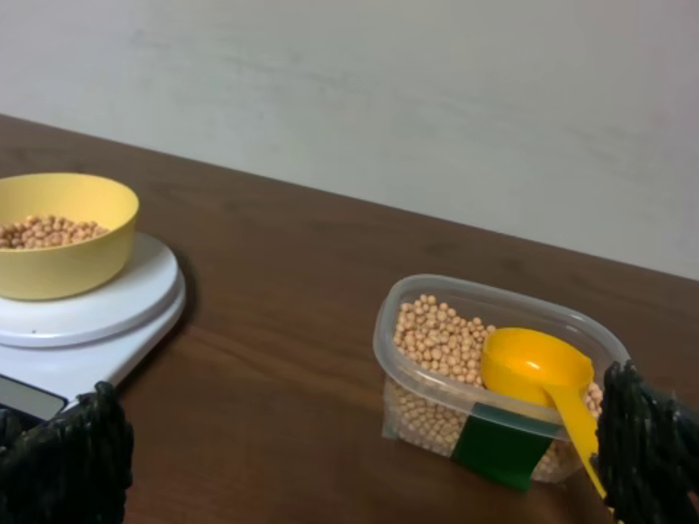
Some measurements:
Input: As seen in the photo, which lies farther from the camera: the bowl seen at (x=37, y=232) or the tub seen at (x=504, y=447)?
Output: bowl
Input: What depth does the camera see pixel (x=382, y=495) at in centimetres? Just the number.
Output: 27.0
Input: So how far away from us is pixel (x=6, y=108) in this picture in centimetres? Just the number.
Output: 67.9
